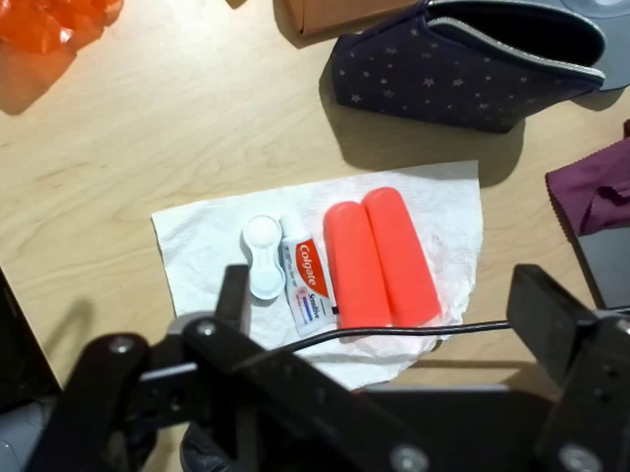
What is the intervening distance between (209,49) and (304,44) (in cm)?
7.8

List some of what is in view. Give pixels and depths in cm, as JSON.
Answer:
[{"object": "navy star-printed zip pouch", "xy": [427, 82], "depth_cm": 34.8}, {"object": "Colgate Sensitive tube", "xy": [304, 282], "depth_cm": 38.2}, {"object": "white paper towel", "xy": [199, 236], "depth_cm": 36.4}]

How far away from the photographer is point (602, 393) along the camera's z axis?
90 mm

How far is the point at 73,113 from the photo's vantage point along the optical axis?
34.0 centimetres

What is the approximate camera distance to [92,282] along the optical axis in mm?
344

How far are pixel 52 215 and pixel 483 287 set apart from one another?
1.194 ft

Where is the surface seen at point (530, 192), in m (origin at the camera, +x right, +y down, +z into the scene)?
(0.202, -0.041, 0.462)

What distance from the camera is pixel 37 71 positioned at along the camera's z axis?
33.3 cm

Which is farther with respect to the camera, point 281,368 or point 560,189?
point 560,189

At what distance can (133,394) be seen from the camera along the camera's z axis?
98mm

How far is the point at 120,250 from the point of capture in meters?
0.349

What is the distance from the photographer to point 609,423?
0.080 metres

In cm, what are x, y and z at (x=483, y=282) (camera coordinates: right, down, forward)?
(15.4, 4.2, 44.7)

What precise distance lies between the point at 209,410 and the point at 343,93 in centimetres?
31.2

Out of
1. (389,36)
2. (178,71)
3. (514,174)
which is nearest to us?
(389,36)

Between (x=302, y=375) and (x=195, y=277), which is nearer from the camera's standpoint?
(x=302, y=375)

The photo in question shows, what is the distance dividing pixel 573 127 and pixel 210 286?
37.6 centimetres

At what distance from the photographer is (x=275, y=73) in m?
0.385
